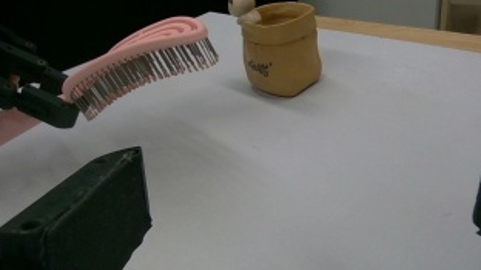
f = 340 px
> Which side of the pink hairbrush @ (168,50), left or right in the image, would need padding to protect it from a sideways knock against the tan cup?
right
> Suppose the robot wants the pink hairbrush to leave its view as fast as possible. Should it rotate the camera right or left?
right
